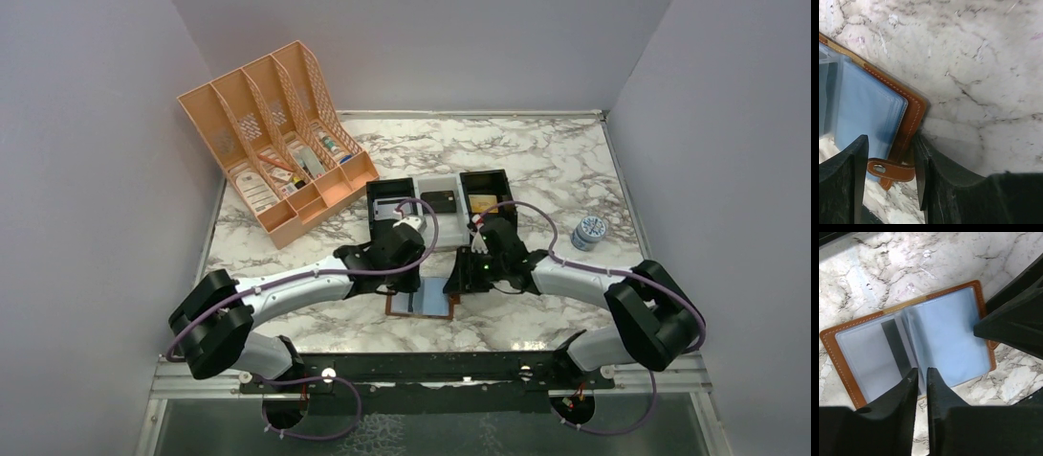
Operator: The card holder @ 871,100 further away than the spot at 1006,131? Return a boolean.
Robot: True
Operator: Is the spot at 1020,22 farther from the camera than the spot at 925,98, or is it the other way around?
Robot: spot at 925,98
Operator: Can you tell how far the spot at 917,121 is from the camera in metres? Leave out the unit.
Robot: 0.139
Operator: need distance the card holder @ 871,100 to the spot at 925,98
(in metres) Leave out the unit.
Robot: 0.041
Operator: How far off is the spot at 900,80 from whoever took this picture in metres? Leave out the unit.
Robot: 0.141
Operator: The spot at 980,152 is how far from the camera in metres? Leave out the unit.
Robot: 0.132
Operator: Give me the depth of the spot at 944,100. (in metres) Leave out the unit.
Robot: 0.131
